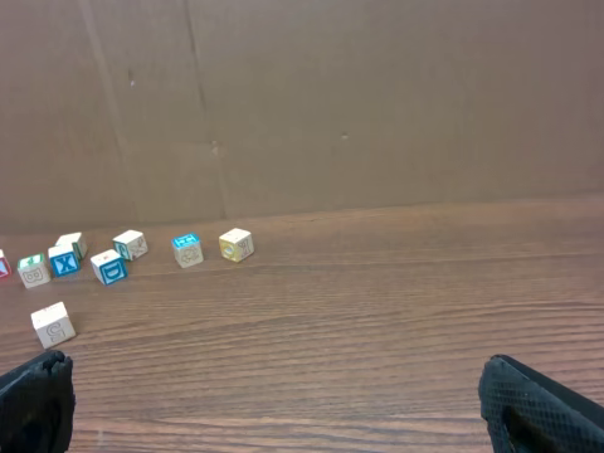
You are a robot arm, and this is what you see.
- How far do the fingertips need to slide left or right to match up with the pale wooden cube @ (x=53, y=326), in centimeters? Tell me briefly.
- Approximately 23.2 cm to the left.
- Along the approach vector, what's the offset from the TCP to the pale wooden cube @ (x=53, y=326), in centimeters? Tell me briefly.
- 25.0 cm forward.
